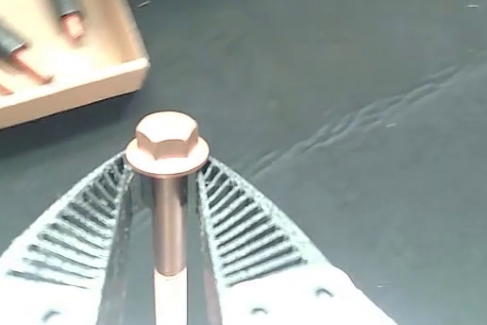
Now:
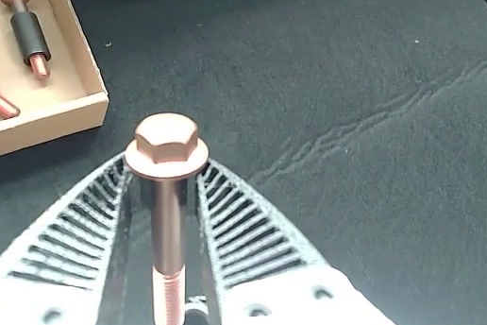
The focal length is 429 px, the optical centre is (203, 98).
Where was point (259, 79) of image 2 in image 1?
[301, 45]
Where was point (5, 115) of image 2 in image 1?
[37, 80]
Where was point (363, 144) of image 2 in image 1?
[408, 117]
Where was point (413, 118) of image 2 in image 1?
[463, 91]
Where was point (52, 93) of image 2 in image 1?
[88, 53]
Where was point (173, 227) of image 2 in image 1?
moved
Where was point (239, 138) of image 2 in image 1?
[278, 108]
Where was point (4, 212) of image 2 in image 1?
[40, 177]
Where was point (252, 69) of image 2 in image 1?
[294, 33]
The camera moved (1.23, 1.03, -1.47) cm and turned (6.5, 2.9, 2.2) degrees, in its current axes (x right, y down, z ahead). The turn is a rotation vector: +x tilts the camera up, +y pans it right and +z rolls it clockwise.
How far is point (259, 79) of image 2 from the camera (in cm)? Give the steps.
Same point in image 1: (301, 45)
Lens distortion: small
With the camera's turn undone = (301, 45) rotated by (-6.5, -2.9, -2.2) degrees = (277, 91)
Shift in x = 277 - 259 = 18 px
Pixels from centre = 277 - 203 = 74 px
Depth = (focal length * move right - pixels from centre * move ahead) / shift = (429 * 1.23 - 74 * (-1.47)) / 18 = (527.67 - (-108.78)) / 18 = 636.45 / 18 = 35.4 cm
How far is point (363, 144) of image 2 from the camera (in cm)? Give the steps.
Same point in image 1: (408, 117)
Lens distortion: small
With the camera's turn undone = (408, 117) rotated by (-6.5, -2.9, -2.2) degrees = (385, 158)
Shift in x = 385 - 363 = 22 px
Pixels from centre = 385 - 203 = 182 px
Depth = (focal length * move right - pixels from centre * move ahead) / shift = (429 * 1.23 - 182 * (-1.47)) / 22 = (527.67 - (-267.54)) / 22 = 795.21 / 22 = 36.1 cm
